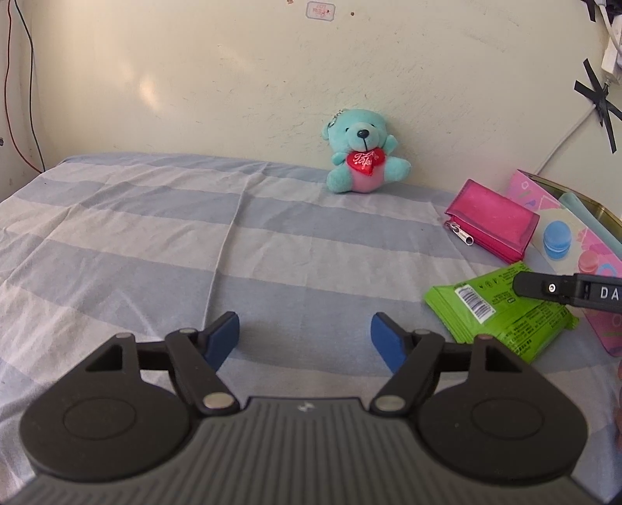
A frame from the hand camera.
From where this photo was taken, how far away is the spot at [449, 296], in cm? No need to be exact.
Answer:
Roughly 18 centimeters.
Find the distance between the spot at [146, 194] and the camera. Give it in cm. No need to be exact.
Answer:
28 centimeters, roughly.
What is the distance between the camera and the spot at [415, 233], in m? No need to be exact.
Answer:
0.27 meters.
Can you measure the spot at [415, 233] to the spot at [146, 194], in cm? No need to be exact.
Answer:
About 28 centimeters.
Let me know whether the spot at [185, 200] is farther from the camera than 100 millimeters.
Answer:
Yep
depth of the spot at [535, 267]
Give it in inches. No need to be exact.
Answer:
Estimated at 10 inches.
